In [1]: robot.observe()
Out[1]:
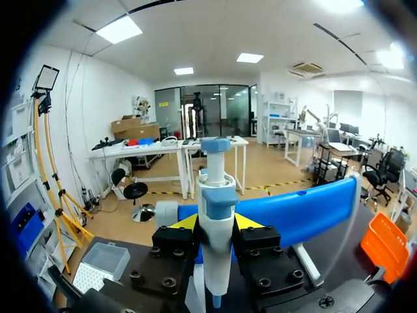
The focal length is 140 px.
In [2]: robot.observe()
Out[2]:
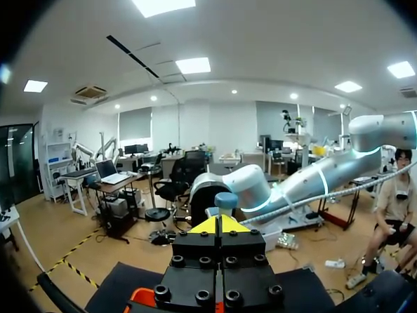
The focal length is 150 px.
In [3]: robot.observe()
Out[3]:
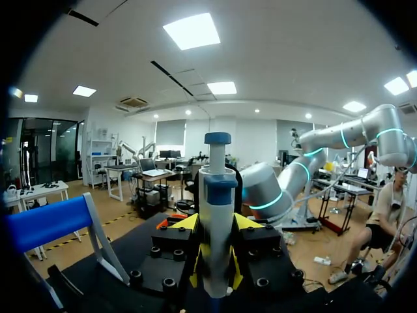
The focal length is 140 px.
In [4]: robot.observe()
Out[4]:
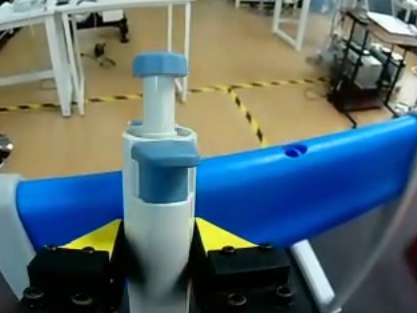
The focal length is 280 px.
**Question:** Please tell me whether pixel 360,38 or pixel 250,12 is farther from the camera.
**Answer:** pixel 250,12

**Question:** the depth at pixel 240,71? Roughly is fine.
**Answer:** 2.4 meters

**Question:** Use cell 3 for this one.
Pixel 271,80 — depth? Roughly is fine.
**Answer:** 2.3 meters

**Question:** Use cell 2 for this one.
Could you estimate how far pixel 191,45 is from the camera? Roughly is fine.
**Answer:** 1.8 meters

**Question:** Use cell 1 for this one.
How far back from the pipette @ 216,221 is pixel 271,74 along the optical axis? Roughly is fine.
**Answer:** 3.6 meters

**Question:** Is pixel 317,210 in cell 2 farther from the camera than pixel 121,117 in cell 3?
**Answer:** no

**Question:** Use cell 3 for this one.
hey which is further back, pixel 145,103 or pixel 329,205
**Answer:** pixel 145,103

